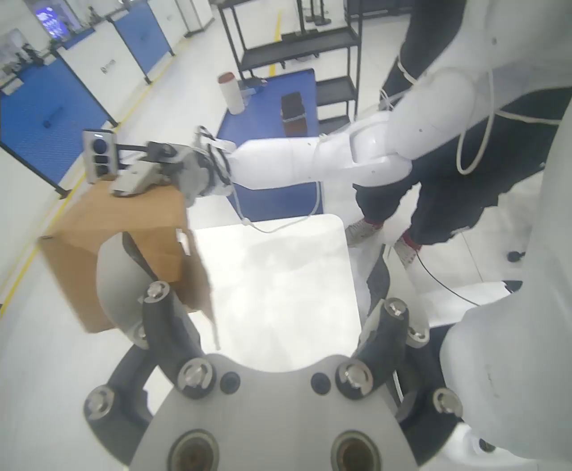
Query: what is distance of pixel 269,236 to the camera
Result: Around 73 cm
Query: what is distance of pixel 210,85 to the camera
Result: Around 317 cm
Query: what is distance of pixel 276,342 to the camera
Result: Around 55 cm
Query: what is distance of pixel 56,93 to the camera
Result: Around 237 cm
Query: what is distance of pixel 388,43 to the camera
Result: Around 277 cm
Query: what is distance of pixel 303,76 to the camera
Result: Around 101 cm
